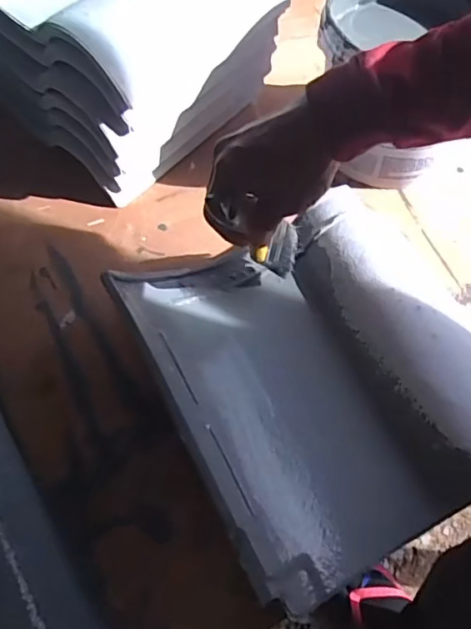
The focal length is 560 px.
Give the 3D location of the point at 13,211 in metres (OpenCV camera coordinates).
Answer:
(-0.252, -0.121, 0.655)

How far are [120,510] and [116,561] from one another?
0.127 ft

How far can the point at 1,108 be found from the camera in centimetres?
70.2

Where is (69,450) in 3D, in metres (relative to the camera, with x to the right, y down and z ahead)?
(-0.143, 0.116, 0.516)

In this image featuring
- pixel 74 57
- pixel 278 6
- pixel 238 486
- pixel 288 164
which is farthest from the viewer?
pixel 278 6

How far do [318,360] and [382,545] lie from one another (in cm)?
16.7

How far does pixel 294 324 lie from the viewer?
1.828 feet

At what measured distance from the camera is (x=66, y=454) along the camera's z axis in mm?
514

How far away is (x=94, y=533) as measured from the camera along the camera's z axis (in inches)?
19.28

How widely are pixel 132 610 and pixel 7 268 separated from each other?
0.362 m

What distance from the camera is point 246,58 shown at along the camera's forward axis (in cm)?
64.1

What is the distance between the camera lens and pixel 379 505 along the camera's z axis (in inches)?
18.82

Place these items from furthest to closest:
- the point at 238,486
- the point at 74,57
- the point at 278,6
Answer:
the point at 278,6, the point at 74,57, the point at 238,486

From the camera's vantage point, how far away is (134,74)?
1.812 feet

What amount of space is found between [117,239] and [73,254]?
1.93 inches

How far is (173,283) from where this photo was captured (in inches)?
22.14

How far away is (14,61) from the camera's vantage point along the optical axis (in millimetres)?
627

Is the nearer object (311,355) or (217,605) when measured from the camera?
(217,605)

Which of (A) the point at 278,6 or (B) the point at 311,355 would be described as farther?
(A) the point at 278,6

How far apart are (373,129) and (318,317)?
0.745 ft

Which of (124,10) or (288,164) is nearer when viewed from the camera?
(288,164)

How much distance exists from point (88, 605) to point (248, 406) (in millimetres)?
192

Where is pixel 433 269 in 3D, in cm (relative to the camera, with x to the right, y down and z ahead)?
(21.8, -5.0, 59.0)
